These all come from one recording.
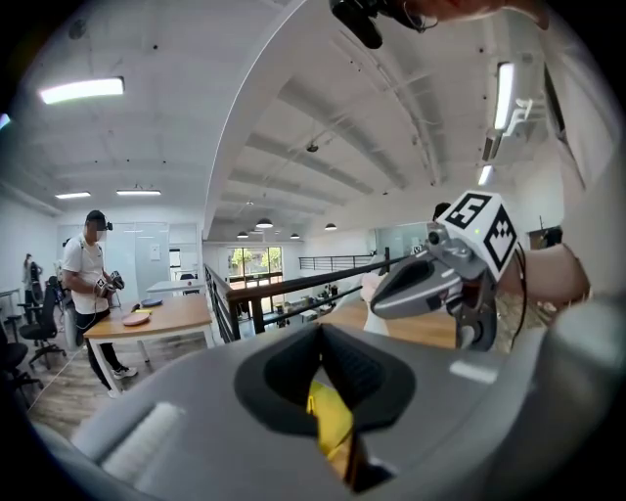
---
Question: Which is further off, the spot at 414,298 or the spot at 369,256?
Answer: the spot at 369,256

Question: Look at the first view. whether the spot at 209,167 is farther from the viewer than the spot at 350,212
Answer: no

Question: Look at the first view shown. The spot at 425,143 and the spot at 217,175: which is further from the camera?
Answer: the spot at 425,143

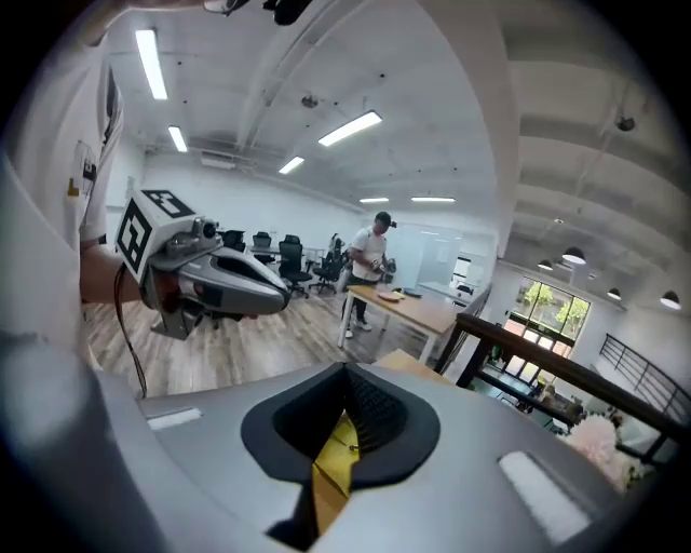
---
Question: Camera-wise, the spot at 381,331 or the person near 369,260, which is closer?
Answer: the person near 369,260

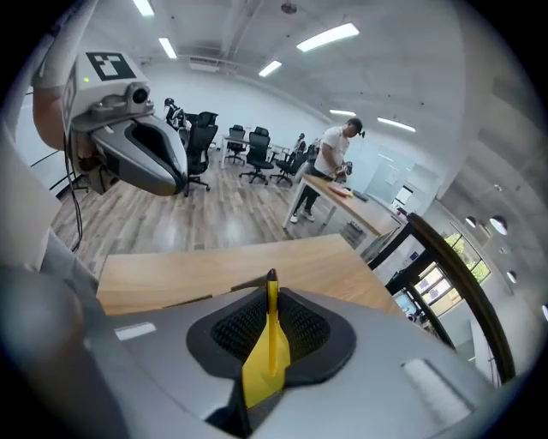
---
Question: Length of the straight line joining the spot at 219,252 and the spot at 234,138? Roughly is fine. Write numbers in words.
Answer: eleven feet

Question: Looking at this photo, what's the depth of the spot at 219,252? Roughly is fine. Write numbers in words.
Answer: one foot

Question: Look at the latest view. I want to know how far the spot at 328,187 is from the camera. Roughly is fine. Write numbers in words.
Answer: four feet

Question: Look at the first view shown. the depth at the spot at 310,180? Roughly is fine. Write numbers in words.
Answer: sixteen feet

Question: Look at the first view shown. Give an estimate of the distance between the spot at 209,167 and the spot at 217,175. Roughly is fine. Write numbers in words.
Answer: nine feet

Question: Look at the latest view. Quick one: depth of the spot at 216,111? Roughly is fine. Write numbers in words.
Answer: twelve feet

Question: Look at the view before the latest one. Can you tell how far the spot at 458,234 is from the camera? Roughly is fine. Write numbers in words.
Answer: fifteen feet

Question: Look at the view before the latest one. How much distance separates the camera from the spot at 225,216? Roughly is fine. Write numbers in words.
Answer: fourteen feet

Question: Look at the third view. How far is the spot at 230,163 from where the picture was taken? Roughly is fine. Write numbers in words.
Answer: eleven feet

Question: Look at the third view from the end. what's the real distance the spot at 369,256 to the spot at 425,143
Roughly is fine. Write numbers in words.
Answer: sixteen feet

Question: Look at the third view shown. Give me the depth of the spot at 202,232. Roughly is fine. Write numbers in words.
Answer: four feet

